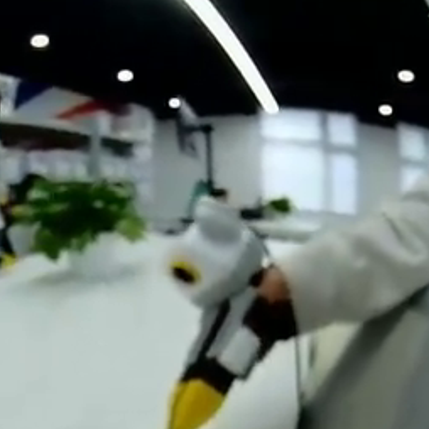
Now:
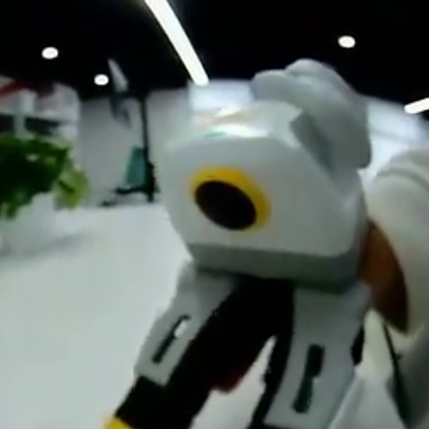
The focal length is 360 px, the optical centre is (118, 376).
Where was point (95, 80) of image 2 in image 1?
[169, 103]
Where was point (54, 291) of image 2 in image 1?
[105, 318]
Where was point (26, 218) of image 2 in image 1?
[92, 251]
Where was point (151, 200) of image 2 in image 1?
hidden
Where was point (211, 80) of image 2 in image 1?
[282, 108]
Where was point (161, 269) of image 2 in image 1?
[187, 307]
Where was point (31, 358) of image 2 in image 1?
[80, 364]
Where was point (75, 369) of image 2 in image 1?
[104, 373]
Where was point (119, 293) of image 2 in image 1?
[149, 325]
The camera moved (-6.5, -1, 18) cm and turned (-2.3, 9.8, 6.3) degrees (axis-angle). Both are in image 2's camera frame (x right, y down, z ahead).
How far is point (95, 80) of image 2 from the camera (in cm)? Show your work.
Same point in image 1: (169, 103)
Lens distortion: too large to triangulate
Depth ≈ 396.2 cm
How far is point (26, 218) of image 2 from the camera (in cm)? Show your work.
Same point in image 1: (92, 251)
Lens distortion: too large to triangulate
Depth ≈ 70.8 cm
